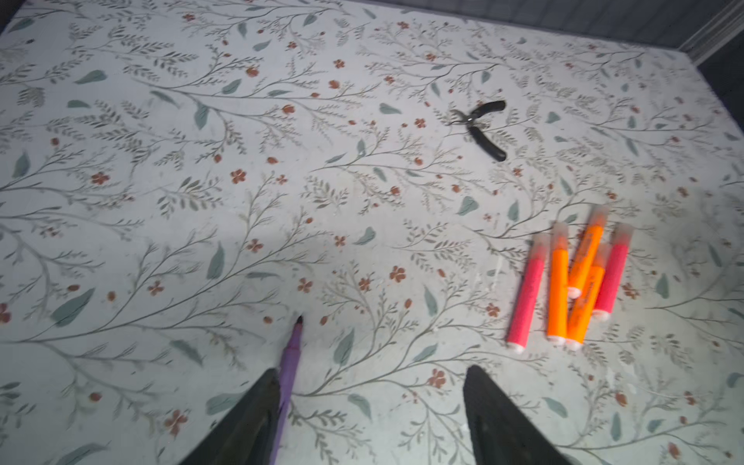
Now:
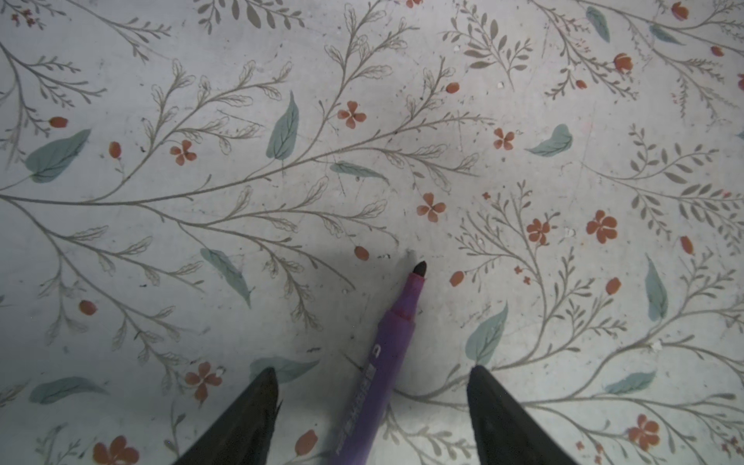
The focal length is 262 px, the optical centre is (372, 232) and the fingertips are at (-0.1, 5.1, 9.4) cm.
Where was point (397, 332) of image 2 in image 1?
[290, 357]
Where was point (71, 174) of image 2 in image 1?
[82, 317]
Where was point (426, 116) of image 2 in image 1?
[296, 237]
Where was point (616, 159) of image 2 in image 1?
[399, 238]
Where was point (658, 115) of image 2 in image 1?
[416, 212]
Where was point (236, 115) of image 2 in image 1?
[187, 260]
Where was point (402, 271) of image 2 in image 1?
[292, 324]
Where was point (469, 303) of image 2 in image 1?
[332, 332]
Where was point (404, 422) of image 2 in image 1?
[303, 412]
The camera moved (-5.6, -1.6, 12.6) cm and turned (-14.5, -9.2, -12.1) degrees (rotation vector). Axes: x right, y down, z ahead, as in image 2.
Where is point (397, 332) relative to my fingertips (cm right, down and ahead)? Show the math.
Match in image 1: (290, 357)
Lens distortion: small
Corrected for the turn = (290, 357) rotated by (14.5, 9.2, 12.1) degrees = (324, 267)
Shift in x = 324 - 397 = -73 px
Pixels from centre = 324 - 372 = -48 px
Depth = (focal length · move right - pixels from centre · move ahead) / shift = (262 · (-5.6) - (-48) · 12.6) / (-73) = (-1467.2 - (-604.8)) / (-73) = -862.4 / (-73) = 11.8 cm
Right of the camera ≈ 1.1 cm
Down from the camera ≈ 4.2 cm
Offset = (right, down, depth) - fingertips = (1.1, 4.2, 11.8) - (-0.1, 5.1, 9.4) = (1.2, -0.9, 2.4) cm
Is that point where the fingertips would close? no
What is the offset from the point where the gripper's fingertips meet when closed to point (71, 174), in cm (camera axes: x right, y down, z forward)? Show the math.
Match in image 1: (82, 317)
Lens distortion: small
Corrected for the turn = (82, 317) rotated by (14.5, 9.2, 12.1) degrees = (163, 193)
Shift in x = 163 - 71 = 92 px
Pixels from centre = 163 - 372 = -209 px
Depth = (focal length · move right - pixels from centre · move ahead) / shift = (262 · (-5.6) - (-209) · 12.6) / 92 = (-1467.2 - (-2633.4)) / 92 = 1166.2 / 92 = 12.7 cm
Right of the camera ≈ -14.6 cm
Down from the camera ≈ -2.6 cm
Offset = (right, down, depth) - fingertips = (-14.6, -2.6, 12.7) - (-0.1, 5.1, 9.4) = (-14.5, -7.7, 3.3) cm
Is that point where the fingertips would close? no
